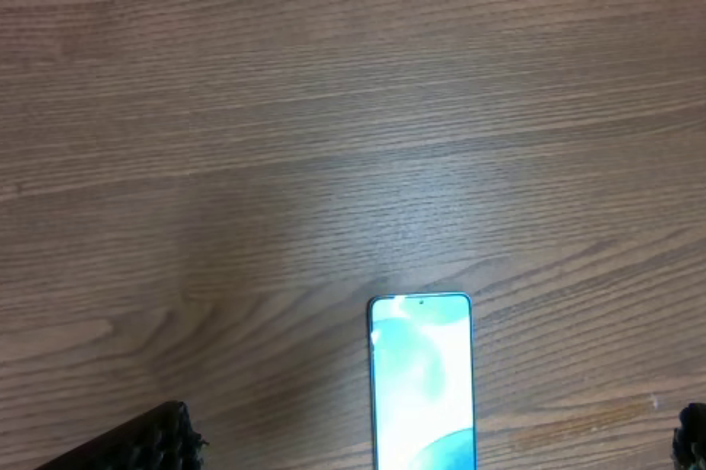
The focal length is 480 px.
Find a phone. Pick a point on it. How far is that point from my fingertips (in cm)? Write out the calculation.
Where the fingertips would meet: pixel (418, 430), depth ≈ 9.5 cm
Phone: pixel (419, 328), depth ≈ 34.2 cm
Ahead = object depth − fingertip depth = 34.2 − 9.5 = 24.7 cm
Right of the fingertips ≈ -0.2 cm
Down from the fingertips ≈ 1.3 cm
Total distance = √(ahead² + right² + down²) = √(24.7² + (-0.2)² + 1.3²) = 24.7 cm
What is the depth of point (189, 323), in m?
0.322
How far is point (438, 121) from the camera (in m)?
0.354
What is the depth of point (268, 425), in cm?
33.2
